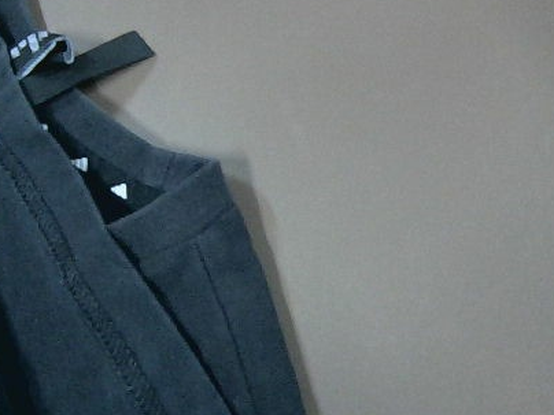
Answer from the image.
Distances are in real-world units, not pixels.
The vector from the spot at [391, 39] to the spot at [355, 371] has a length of 11.0 cm.
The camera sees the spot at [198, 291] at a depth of 18.5 cm.
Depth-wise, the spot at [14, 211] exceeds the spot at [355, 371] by 2.9 cm.
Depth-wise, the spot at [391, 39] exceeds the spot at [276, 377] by 4.1 cm.
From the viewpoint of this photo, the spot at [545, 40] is 20.3 cm away.
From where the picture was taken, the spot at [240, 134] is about 21.5 cm away.
